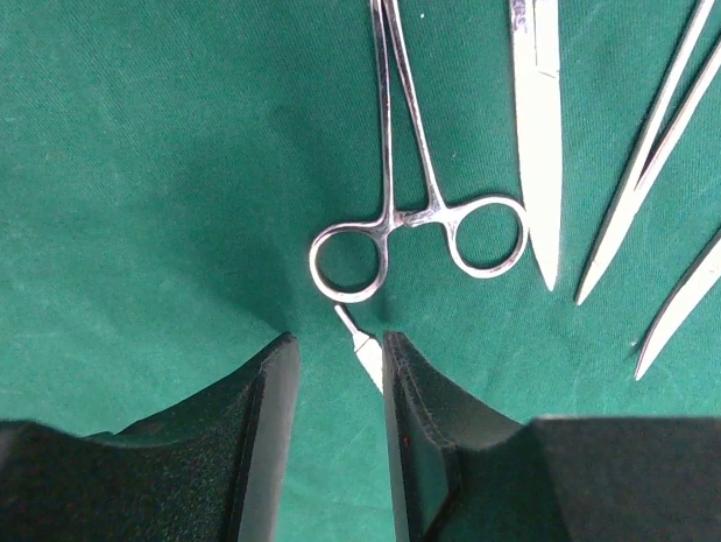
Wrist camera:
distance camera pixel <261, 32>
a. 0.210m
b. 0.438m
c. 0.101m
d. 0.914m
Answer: c.
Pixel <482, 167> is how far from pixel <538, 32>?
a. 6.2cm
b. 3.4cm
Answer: b.
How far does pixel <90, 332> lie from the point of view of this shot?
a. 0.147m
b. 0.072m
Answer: a.
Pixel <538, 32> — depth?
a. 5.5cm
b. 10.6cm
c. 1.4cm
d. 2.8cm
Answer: b.
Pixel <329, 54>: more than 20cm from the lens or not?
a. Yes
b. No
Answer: b.
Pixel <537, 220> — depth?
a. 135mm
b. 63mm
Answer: a.
